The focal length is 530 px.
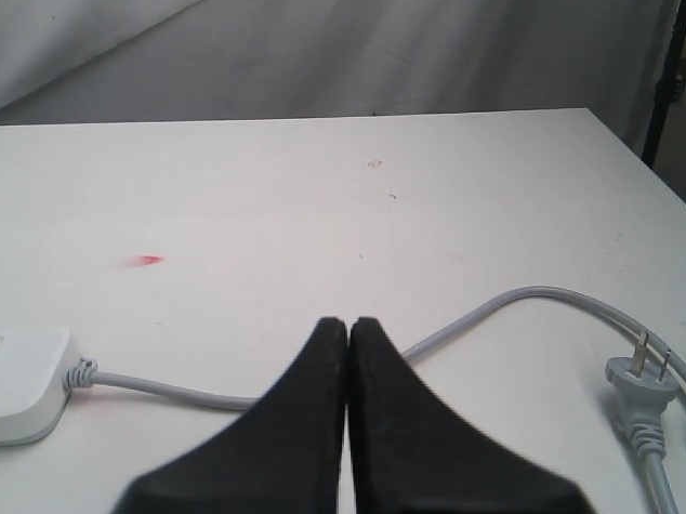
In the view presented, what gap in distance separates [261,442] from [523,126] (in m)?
0.627

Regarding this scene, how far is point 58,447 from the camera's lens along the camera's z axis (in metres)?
0.302

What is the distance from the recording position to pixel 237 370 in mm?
342

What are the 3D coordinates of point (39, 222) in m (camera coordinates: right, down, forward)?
(-0.274, -0.032, 0.484)

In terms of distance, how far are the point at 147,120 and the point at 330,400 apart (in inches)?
39.20

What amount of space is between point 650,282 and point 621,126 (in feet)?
2.414

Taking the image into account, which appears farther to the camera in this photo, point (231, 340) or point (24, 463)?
point (231, 340)

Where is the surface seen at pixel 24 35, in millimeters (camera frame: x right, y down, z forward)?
(-528, -368, 874)

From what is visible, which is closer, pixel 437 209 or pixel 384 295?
pixel 384 295

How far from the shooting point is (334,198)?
50.7 centimetres

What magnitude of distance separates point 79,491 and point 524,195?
1.371 feet

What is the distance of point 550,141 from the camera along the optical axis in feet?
1.938

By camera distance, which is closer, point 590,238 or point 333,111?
point 590,238

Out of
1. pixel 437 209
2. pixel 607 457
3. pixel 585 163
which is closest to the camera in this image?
pixel 607 457

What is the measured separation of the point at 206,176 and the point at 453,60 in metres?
0.564

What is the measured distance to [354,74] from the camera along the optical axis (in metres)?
0.933

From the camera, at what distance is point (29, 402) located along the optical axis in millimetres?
291

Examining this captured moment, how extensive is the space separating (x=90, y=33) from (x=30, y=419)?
0.788 metres

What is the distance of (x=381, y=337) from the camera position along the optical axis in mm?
104

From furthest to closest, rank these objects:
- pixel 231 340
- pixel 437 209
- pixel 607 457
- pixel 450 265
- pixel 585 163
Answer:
1. pixel 585 163
2. pixel 437 209
3. pixel 450 265
4. pixel 231 340
5. pixel 607 457

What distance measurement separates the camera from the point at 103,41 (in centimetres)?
88.9

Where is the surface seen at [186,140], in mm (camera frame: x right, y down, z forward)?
(-182, -136, 618)

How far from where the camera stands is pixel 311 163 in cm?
56.4
